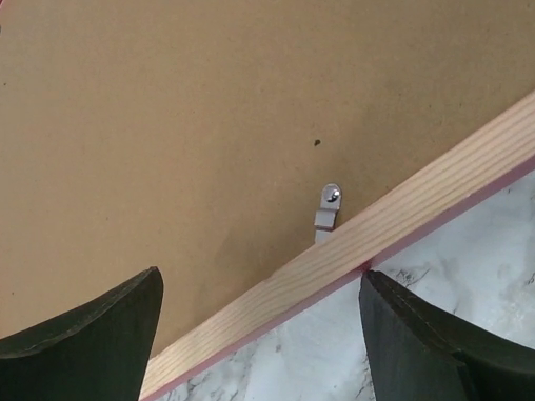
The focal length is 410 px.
Where would the brown board at [164, 120] land, bottom or top, once the image is given a quarter-turn counterclockwise? -> bottom
Which image direction, right or left, takes a centred tool away from the brown board at [164, 120]? -> right
